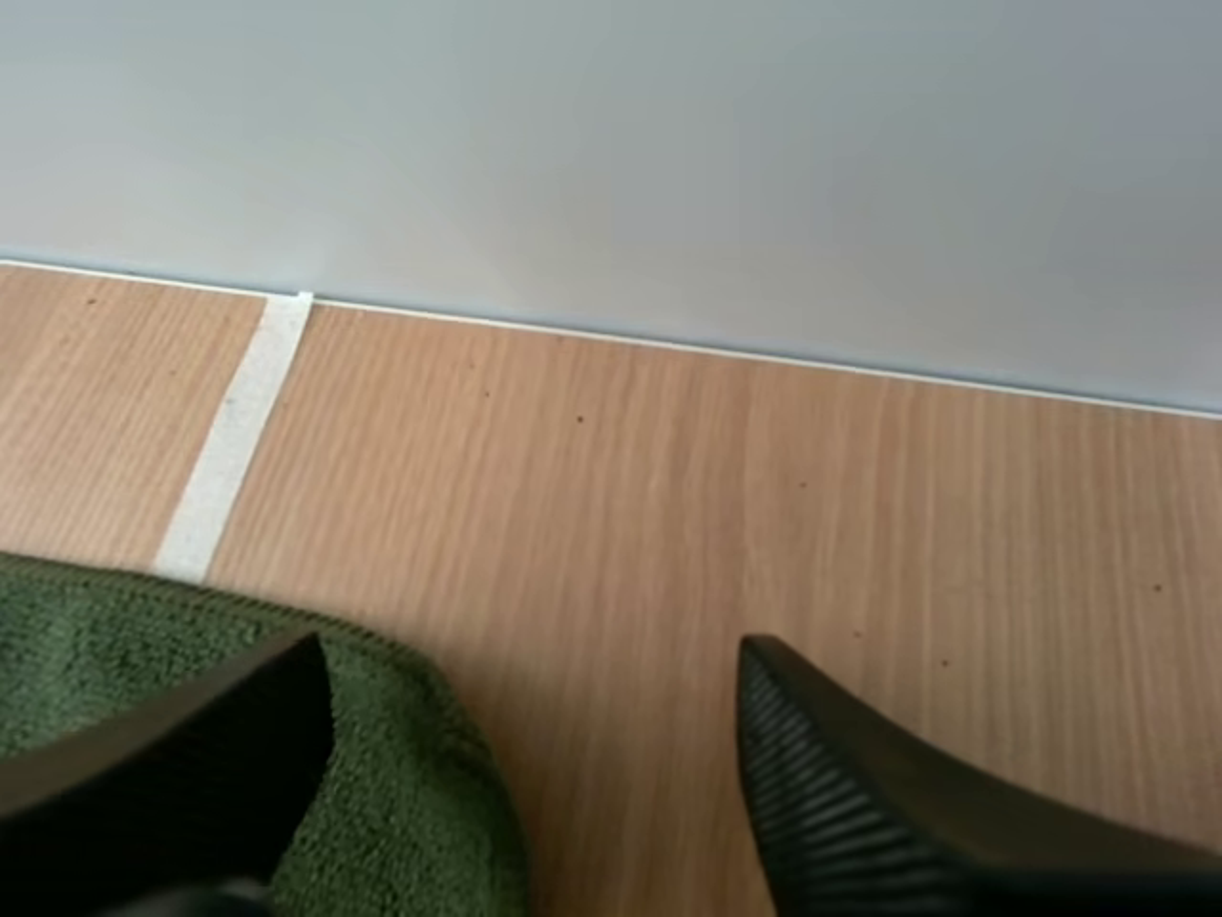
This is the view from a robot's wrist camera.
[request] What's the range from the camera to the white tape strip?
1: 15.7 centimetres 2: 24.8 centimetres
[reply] 1
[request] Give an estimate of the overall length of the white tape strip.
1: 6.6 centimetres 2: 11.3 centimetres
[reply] 1
